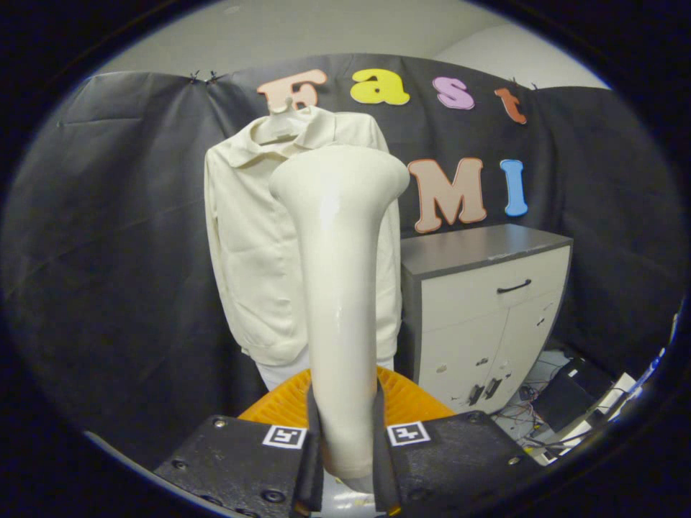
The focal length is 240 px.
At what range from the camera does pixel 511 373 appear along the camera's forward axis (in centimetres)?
56.6

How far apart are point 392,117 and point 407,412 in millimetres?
928

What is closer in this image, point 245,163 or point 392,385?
point 392,385

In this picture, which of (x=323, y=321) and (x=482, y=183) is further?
(x=482, y=183)

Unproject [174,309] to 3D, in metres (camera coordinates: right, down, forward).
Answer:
(-0.461, 0.148, 0.499)

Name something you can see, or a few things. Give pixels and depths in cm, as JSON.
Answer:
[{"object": "cream garment steamer", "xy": [343, 288], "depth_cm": 10.1}, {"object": "cream collared garment", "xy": [250, 244], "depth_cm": 45.5}, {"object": "white cabinet", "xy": [494, 309], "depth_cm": 47.6}]

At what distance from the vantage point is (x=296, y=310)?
0.472m

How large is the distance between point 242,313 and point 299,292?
0.146m

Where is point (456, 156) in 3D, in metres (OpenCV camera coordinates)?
(0.424, -0.459, 0.756)

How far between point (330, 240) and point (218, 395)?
0.741 meters

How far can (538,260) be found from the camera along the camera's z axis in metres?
0.450

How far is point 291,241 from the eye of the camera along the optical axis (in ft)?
1.494

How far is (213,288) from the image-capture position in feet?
1.973

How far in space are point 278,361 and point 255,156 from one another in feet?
1.672

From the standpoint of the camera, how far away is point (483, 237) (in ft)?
2.036

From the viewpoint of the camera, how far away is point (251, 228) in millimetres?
450

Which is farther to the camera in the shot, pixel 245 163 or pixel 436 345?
pixel 436 345

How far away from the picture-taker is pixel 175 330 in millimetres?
486
